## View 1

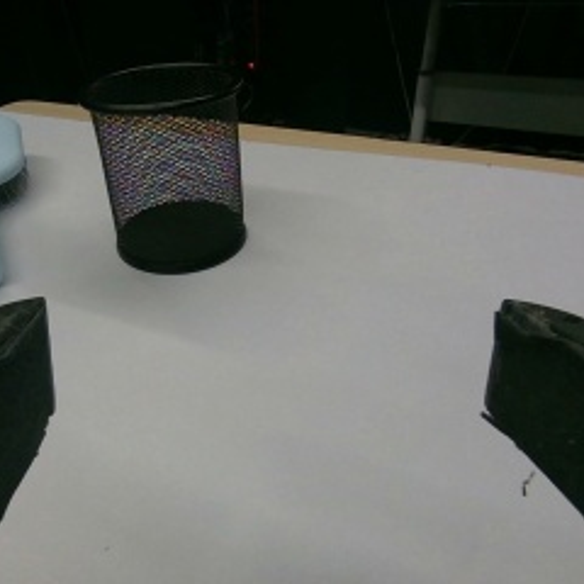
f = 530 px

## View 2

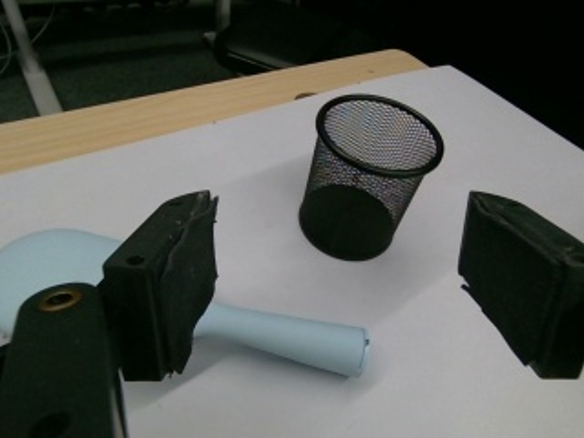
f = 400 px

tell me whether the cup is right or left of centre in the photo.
Right
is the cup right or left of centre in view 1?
Left
